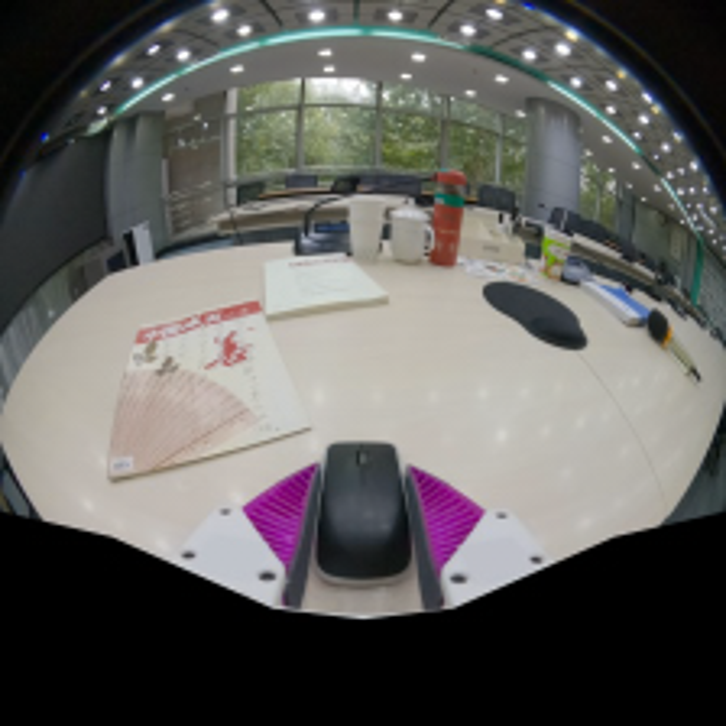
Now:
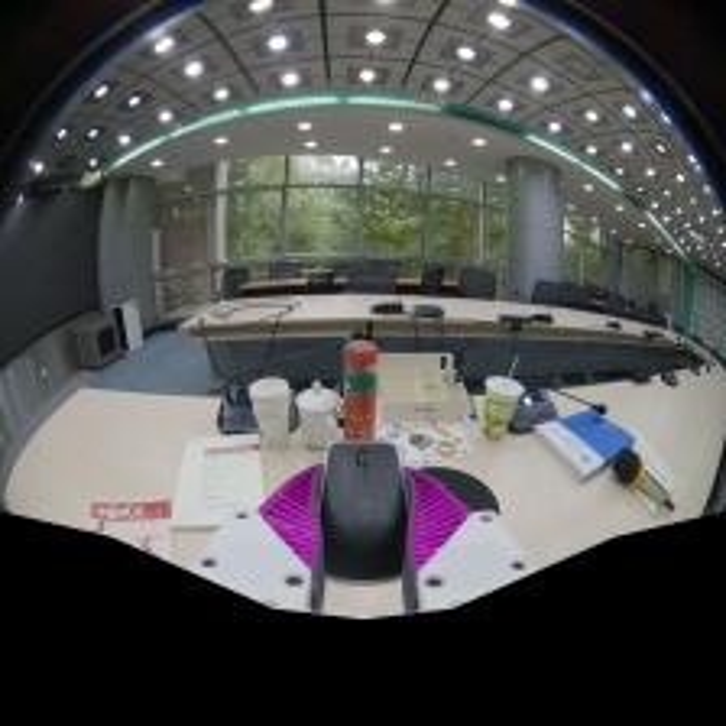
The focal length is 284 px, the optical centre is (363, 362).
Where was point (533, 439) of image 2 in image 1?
[580, 291]
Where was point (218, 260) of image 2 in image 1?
[231, 178]
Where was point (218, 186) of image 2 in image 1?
[230, 110]
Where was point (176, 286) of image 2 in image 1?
[185, 208]
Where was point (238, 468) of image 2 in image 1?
[334, 270]
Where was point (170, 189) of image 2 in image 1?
[177, 121]
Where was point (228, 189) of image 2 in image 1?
[239, 113]
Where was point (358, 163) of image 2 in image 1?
[376, 86]
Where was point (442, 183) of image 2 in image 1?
[461, 111]
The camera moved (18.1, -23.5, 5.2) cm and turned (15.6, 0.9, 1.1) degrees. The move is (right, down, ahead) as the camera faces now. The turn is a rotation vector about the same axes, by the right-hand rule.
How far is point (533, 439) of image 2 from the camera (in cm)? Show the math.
In image 1: (580, 291)
Lens distortion: too large to triangulate
Depth ≈ 59.3 cm
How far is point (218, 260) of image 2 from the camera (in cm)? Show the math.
In image 1: (231, 178)
Lens distortion: too large to triangulate
Depth ≈ 453.5 cm
